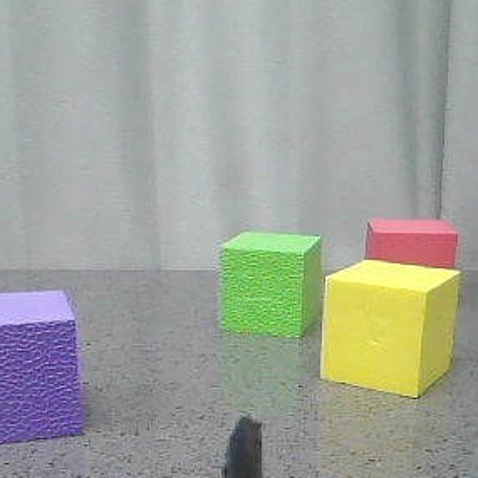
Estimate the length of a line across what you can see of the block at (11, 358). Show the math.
Actual span ≈ 7.6 cm
Edge pixels: (7, 294), (18, 439)
Apparent span = √((18 - 7)² + (439 - 294)²) = 145 px
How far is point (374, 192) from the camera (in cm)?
74.3
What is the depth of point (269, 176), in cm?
73.2
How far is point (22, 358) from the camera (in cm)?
38.6
